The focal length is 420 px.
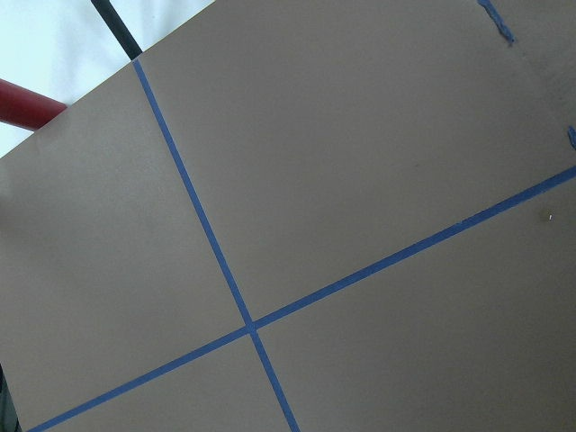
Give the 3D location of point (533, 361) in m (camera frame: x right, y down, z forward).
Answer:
(0.243, 0.142, 0.414)

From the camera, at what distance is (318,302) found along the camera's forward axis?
48.3 cm

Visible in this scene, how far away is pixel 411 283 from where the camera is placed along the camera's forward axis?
45.3 centimetres

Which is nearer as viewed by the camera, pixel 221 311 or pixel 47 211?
pixel 221 311

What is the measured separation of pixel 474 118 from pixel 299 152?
0.20 metres

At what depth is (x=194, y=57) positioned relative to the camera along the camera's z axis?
1.812 ft

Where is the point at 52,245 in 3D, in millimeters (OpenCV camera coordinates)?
(-341, 39, 605)

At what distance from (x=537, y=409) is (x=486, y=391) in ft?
0.16

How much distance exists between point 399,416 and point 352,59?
0.40 meters

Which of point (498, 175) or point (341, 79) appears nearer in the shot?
point (498, 175)

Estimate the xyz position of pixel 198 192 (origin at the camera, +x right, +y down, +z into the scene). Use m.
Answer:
(-0.116, -0.034, 0.539)

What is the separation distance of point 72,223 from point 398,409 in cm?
49.2

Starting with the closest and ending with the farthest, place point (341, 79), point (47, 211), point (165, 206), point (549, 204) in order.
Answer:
point (549, 204)
point (341, 79)
point (165, 206)
point (47, 211)

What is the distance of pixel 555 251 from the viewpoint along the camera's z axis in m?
0.41

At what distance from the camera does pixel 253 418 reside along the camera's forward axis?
0.50 metres

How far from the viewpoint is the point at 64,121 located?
0.61 meters

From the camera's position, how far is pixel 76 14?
74.1cm

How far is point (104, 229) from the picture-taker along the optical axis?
57.9 centimetres

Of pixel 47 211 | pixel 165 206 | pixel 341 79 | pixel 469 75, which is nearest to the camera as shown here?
pixel 469 75

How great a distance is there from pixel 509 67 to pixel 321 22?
8.51 inches

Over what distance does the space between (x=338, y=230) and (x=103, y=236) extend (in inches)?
12.97

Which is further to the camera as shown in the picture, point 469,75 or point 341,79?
point 341,79

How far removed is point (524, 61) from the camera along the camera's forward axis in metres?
0.43
